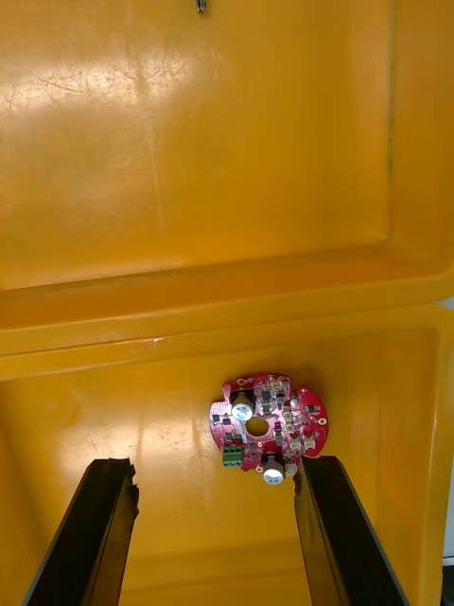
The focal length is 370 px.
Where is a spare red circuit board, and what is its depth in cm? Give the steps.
Position in the image: (269, 434)
Edges: (212, 403), (321, 448)
Size in pixels = sqrt((321 - 212)**2 + (448 - 403)**2) = 118 px
Real size ~ 9.2 cm
Distance = focal length * real size / size in pixels = 370 * 9.2 / 118 = 28.8 cm
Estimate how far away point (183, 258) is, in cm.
25.3
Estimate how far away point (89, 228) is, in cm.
24.5
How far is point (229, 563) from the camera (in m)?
0.34
